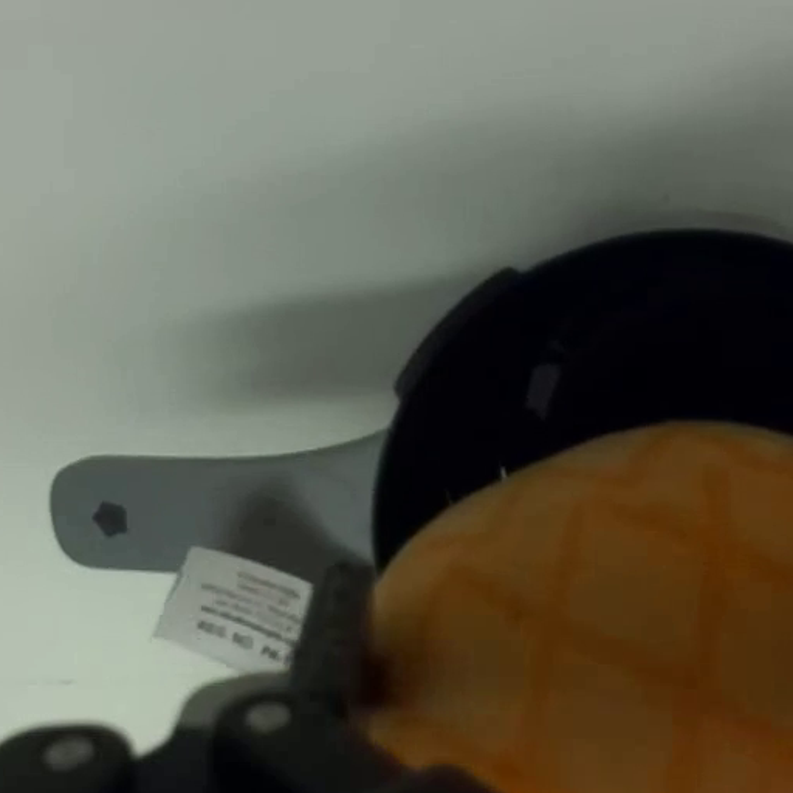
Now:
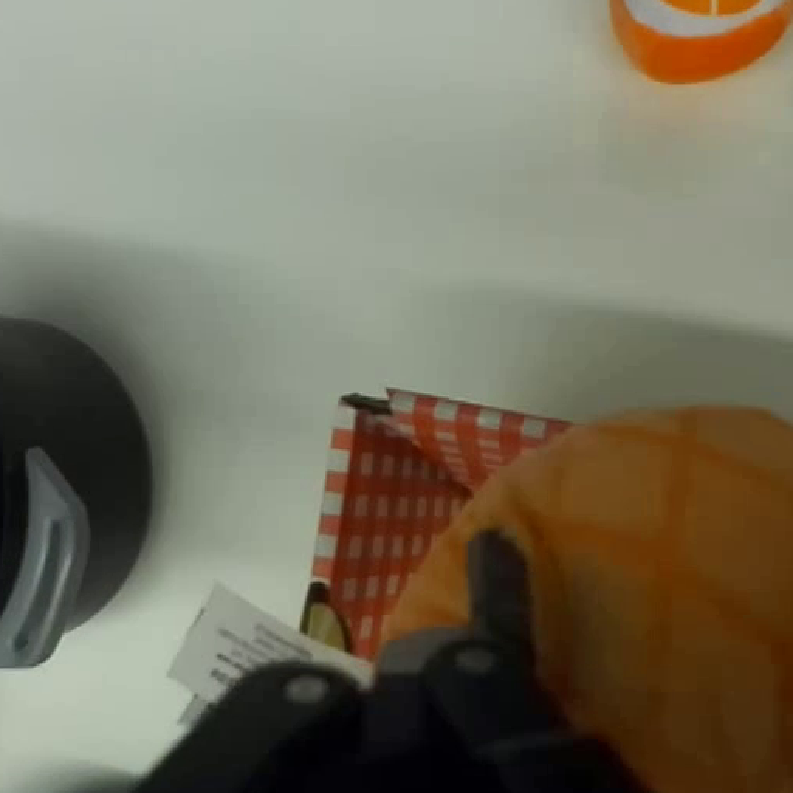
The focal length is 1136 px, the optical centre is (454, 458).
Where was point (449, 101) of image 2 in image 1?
out of view
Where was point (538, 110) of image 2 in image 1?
out of view
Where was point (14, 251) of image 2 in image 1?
[531, 147]
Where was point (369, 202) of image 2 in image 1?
out of view
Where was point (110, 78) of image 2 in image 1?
out of view
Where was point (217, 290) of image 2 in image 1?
out of view
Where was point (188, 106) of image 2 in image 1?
out of view
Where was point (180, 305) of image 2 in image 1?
out of view
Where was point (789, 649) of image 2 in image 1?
moved
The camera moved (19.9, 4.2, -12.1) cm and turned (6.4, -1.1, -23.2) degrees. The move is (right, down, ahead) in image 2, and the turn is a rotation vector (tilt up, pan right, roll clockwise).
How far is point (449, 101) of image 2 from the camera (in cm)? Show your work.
Same point in image 1: out of view, so can't triangulate
Depth by eye ≈ 36.9 cm
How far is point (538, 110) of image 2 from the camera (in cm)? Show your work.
Same point in image 1: out of view, so can't triangulate
Depth by eye ≈ 36.3 cm
